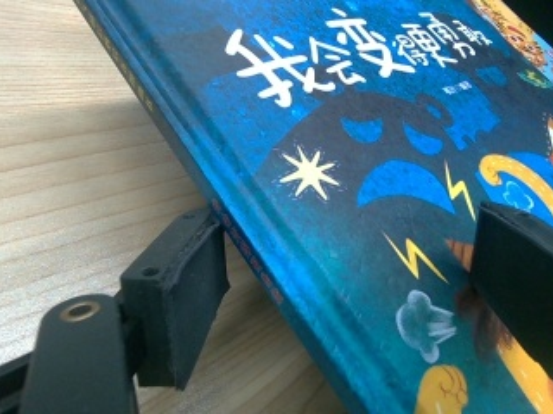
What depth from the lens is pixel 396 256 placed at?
0.273ft

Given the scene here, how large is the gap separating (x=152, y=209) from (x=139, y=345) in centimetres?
8.7

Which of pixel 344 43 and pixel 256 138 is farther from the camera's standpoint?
pixel 344 43

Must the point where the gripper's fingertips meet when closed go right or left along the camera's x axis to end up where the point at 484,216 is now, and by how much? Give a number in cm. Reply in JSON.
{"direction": "right", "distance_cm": 2.8}

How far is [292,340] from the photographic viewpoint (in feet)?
0.449

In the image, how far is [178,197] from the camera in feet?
0.504

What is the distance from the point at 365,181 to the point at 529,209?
74 mm

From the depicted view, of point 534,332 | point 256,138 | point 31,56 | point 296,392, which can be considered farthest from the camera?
point 31,56

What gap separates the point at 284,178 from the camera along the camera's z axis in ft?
0.280

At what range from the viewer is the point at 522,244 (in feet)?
0.231

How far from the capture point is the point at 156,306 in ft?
0.213

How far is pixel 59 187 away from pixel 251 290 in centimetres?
7.8

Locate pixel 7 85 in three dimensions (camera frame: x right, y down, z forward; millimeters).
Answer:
(-104, -48, 155)

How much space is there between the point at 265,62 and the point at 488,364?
0.304ft

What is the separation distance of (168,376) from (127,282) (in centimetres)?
1.9

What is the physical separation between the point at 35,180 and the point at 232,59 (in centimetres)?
8.7

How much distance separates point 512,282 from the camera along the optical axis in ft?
0.241

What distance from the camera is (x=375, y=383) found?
66mm

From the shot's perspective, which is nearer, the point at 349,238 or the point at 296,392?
the point at 349,238

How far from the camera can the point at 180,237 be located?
7.9 cm

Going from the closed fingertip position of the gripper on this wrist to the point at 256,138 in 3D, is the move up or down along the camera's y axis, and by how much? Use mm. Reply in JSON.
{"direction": "up", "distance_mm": 23}

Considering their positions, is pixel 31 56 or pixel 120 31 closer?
pixel 120 31

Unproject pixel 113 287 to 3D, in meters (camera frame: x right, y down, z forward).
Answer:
(-0.053, 0.026, 0.128)

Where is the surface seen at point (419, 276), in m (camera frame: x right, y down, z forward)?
(0.032, 0.016, 0.082)

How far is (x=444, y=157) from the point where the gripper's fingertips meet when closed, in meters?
0.040

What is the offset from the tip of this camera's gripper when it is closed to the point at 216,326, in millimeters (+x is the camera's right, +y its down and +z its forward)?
(-40, 34, 18)

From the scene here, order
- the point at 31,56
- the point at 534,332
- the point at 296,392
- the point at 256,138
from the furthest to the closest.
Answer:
the point at 31,56 > the point at 296,392 > the point at 256,138 > the point at 534,332
